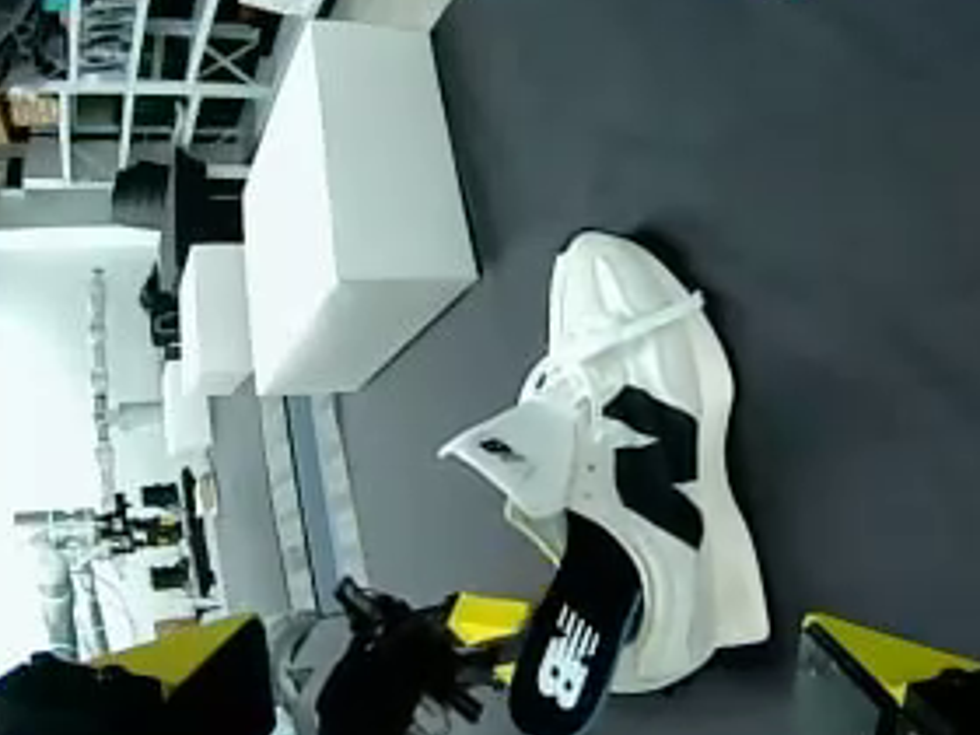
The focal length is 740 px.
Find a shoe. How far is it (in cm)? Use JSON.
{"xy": [603, 463], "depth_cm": 40.1}
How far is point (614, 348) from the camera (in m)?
0.424
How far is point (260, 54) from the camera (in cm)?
409.6
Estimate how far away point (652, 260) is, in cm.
43.7
